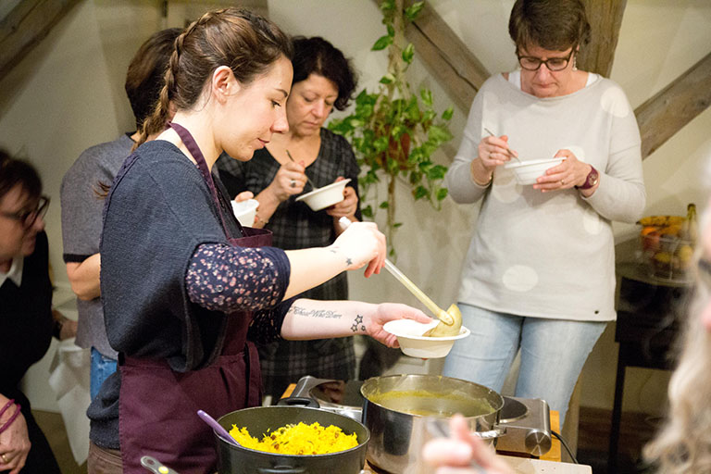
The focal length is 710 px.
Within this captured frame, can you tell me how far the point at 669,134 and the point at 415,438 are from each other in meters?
2.06

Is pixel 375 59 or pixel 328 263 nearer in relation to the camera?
pixel 328 263

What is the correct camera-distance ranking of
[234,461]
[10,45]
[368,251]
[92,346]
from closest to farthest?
[234,461]
[368,251]
[92,346]
[10,45]

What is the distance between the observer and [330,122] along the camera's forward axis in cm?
294

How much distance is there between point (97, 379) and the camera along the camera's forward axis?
78.0 inches

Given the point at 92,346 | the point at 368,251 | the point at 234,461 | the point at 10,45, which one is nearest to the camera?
the point at 234,461

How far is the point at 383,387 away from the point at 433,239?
1906 millimetres

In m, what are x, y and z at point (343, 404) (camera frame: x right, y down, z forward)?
(-0.03, 0.35, 1.50)

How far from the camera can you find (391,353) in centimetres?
321

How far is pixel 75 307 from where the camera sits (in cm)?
331

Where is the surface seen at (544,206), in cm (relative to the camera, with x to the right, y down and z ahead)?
(59, -9, 221)

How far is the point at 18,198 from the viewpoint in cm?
237

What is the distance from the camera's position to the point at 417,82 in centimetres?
312

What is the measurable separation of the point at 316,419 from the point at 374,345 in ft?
6.76

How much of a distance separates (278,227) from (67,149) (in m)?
1.40

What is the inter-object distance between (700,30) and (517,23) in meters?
1.27

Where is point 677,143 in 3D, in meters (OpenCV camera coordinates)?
(1.39, -0.40, 3.07)

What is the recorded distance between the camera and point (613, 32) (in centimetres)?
251

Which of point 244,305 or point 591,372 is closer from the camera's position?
point 244,305

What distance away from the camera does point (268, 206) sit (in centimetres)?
225

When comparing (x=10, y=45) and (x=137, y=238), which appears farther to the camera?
(x=10, y=45)

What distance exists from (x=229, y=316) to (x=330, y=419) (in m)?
0.26

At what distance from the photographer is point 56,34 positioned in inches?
124
